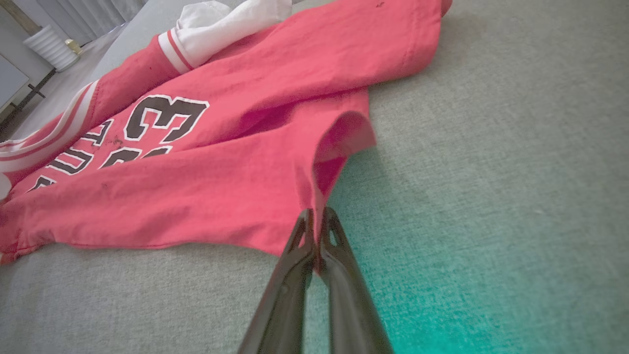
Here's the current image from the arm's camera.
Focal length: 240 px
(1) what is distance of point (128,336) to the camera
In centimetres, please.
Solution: 11.8 cm
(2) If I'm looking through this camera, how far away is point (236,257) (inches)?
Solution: 4.8 in
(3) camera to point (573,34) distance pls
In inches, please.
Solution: 5.5 in
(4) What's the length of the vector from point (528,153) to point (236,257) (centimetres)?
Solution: 14.8 cm
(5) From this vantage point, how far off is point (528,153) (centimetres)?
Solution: 11.0 cm
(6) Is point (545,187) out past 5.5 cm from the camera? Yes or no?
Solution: yes
